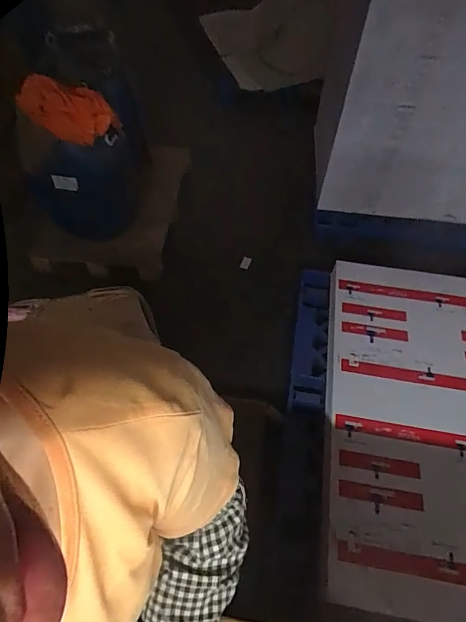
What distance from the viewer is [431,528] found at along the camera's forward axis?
43.61 inches

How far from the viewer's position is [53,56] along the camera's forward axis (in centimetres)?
135.4

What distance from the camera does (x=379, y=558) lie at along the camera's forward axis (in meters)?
1.073

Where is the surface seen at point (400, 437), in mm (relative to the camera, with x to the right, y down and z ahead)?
(520, 393, 1236)

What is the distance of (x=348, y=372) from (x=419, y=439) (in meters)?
0.292

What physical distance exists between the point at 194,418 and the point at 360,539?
110.0cm

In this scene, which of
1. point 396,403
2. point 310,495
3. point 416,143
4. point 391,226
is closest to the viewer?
point 310,495

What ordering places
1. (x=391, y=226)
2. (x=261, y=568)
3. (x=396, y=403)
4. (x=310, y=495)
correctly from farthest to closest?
(x=391, y=226)
(x=396, y=403)
(x=310, y=495)
(x=261, y=568)

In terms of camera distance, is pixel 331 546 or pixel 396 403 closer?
pixel 331 546

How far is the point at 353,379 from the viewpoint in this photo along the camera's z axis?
1.346 metres

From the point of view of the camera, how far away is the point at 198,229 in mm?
1853

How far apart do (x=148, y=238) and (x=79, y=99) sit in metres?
0.578

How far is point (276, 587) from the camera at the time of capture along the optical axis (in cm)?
97.7

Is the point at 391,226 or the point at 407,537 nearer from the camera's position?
the point at 407,537

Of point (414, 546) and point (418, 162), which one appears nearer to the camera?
point (414, 546)

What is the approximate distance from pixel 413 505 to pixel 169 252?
131.3cm

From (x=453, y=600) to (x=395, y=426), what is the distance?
1.468 feet

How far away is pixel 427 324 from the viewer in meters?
1.442

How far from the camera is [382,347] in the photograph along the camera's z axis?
4.588 feet

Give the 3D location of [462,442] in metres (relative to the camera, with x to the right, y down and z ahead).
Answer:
(0.710, 0.407, 1.231)

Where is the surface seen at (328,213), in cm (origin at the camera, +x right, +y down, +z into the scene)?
(44.1, -44.8, 182.7)

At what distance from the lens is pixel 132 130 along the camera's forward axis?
4.806 ft

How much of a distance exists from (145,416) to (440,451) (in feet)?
4.161
